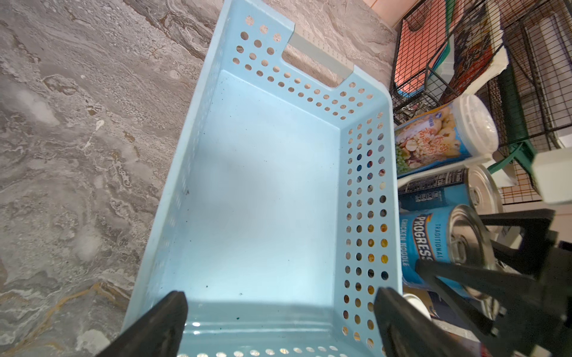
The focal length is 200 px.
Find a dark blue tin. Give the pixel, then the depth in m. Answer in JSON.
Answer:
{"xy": [442, 191], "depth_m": 0.243}

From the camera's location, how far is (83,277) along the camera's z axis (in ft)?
0.49

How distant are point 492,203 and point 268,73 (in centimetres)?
31.1

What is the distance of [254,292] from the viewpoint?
0.658 feet

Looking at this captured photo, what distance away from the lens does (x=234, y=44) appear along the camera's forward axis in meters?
0.21

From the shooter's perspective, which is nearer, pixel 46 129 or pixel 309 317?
pixel 46 129

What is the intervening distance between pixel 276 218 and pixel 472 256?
190 millimetres

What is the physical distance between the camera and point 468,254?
0.18 meters

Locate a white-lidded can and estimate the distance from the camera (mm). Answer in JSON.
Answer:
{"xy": [433, 139], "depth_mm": 217}

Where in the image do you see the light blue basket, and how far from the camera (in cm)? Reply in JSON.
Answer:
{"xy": [263, 185], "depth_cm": 23.0}

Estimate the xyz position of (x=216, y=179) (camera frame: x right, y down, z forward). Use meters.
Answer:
(-0.067, -0.002, 0.208)

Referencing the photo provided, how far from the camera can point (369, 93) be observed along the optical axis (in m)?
0.24

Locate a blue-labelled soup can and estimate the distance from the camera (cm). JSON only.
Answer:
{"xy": [433, 244], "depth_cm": 18.7}

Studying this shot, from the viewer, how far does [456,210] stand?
0.19m

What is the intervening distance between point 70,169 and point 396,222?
0.961 ft

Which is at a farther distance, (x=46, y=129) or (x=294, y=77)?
(x=294, y=77)

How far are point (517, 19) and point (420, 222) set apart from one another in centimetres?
55.3

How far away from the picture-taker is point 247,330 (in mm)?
189

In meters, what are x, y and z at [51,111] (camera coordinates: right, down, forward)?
(-0.188, -0.054, 0.163)

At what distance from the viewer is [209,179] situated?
8.03 inches

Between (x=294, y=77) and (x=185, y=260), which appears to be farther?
(x=294, y=77)
